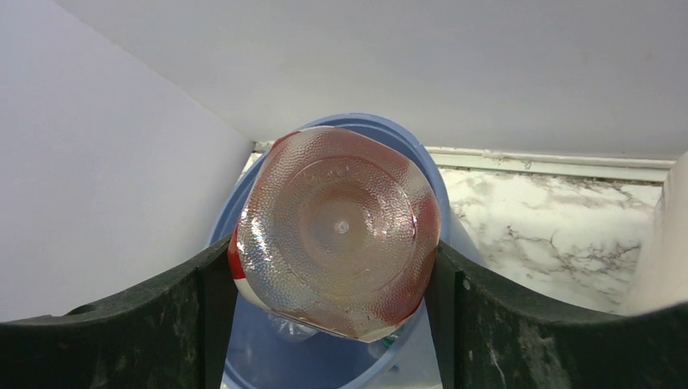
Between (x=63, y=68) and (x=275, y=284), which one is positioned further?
(x=63, y=68)

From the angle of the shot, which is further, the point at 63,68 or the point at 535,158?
the point at 63,68

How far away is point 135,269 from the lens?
2.505 ft

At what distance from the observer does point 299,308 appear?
0.11 meters

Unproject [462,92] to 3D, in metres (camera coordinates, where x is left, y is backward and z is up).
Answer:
(-0.146, -0.440, 0.131)

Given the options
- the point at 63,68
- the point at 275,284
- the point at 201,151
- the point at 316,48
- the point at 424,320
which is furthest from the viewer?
the point at 201,151

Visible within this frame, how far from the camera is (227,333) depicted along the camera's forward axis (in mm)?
120

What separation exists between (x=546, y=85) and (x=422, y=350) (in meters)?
0.31

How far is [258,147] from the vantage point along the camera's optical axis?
92.2cm

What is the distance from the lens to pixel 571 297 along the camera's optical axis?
15.66 inches

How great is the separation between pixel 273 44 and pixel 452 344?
1.634 ft

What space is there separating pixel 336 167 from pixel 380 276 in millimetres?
40

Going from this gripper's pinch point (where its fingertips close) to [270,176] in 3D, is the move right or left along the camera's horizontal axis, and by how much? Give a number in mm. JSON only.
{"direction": "left", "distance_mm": 19}

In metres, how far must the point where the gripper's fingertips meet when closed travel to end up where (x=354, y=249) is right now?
0.03

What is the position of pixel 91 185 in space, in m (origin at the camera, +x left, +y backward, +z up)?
(0.502, -0.683, 0.022)

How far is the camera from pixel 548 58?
0.34 m

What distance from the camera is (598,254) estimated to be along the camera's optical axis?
40.2 cm

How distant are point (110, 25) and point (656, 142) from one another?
85.7cm

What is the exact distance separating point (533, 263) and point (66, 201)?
797 mm

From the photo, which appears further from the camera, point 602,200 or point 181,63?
point 181,63

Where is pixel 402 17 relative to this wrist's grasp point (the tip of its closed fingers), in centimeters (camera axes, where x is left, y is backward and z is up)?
(-6.6, -21.7, 20.7)

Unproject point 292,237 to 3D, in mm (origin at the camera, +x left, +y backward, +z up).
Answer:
(18, -116, -13)

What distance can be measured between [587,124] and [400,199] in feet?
1.30

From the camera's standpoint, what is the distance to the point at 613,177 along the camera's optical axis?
1.407 feet

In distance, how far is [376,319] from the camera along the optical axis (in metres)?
0.11

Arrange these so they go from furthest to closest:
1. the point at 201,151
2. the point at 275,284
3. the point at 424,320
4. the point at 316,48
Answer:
the point at 201,151
the point at 316,48
the point at 424,320
the point at 275,284

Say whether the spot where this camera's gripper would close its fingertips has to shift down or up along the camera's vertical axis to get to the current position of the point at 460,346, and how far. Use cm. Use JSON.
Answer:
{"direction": "down", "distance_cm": 2.1}
